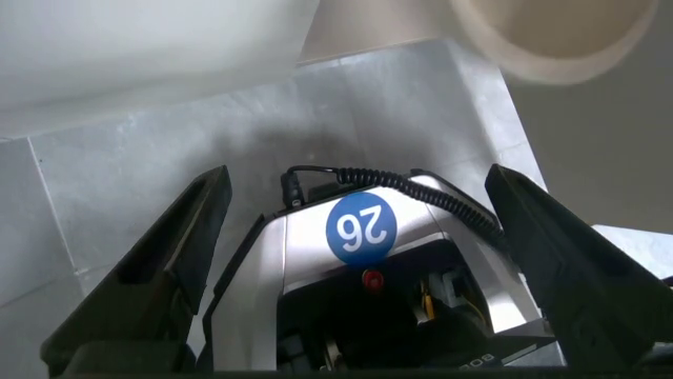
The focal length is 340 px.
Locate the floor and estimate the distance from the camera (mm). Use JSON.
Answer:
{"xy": [105, 180], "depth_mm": 581}

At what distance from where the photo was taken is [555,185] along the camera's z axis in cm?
64.5

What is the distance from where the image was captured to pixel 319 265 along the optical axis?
456mm

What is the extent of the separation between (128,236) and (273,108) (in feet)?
1.125

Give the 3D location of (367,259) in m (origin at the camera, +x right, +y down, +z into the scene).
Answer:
(0.043, 0.088, 0.470)

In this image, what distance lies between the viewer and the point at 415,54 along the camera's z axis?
27.71 inches

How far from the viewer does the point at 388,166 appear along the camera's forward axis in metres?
0.707

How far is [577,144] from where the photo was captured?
55.7cm

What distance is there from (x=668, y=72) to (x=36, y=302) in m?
0.899

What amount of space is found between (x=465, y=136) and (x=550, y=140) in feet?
0.582

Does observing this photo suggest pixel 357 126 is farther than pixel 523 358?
Yes

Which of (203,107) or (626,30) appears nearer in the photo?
(626,30)

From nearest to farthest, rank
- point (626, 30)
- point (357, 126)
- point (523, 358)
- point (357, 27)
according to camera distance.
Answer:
point (523, 358) < point (626, 30) < point (357, 27) < point (357, 126)

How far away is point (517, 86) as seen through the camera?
612mm

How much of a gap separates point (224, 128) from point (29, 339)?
0.420 meters

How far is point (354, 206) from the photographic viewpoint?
460mm

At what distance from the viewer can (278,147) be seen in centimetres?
64.7

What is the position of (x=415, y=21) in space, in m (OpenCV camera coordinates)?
(0.137, -0.296, 0.581)
